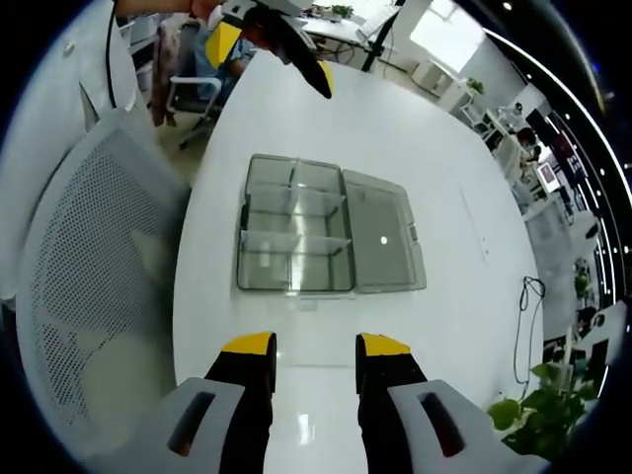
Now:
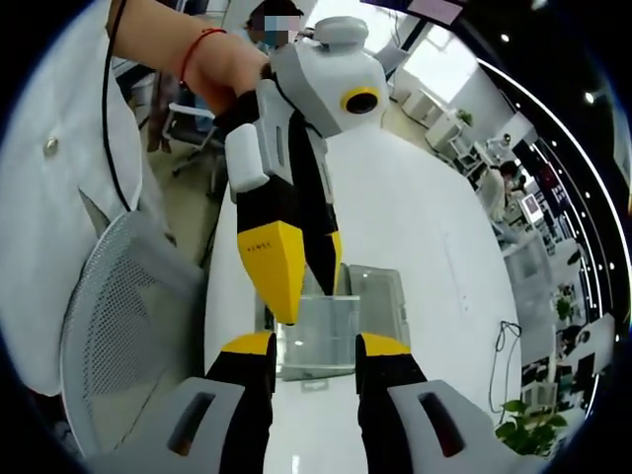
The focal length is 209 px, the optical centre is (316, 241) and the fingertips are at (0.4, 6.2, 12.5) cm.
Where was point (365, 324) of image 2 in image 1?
[367, 236]
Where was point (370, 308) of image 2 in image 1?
[372, 221]
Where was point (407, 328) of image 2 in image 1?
[419, 251]
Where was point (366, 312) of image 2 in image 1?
[367, 224]
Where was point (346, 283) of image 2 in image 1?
[340, 188]
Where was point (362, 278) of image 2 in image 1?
[361, 188]
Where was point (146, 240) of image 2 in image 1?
[130, 135]
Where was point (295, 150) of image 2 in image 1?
[269, 25]
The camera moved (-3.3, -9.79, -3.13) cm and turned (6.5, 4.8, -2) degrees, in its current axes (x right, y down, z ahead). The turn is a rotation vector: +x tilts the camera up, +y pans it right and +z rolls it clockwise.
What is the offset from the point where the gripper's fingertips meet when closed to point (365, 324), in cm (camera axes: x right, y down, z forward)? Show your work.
Match in image 1: (367, 236)
Lens distortion: too large to triangulate
Estimated depth: about 29.0 cm
Right of the camera: about 7.3 cm
Down from the camera: about 12.4 cm
Offset = (right, down, depth) - fingertips = (7.3, 12.4, 29.0) - (0.4, 6.2, 12.5) = (6.9, 6.2, 16.5) cm
If I closed now, would that point be between the fingertips? no
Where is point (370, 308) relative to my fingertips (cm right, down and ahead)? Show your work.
Match in image 1: (372, 221)
Lens distortion: too large to triangulate
Estimated depth: about 30.6 cm
Right of the camera: about 8.4 cm
Down from the camera: about 10.5 cm
Offset = (right, down, depth) - fingertips = (8.4, 10.5, 30.6) - (0.4, 6.2, 12.5) = (8.0, 4.3, 18.1) cm
If I closed now, would that point be between the fingertips? no
